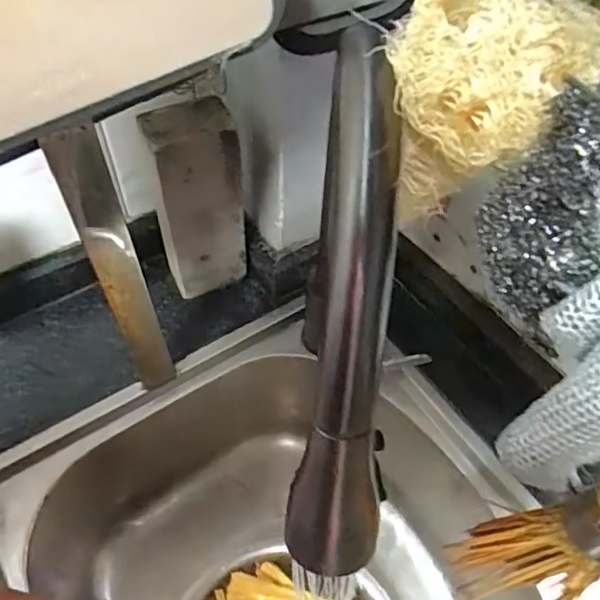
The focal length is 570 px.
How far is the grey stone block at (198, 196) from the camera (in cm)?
53.3
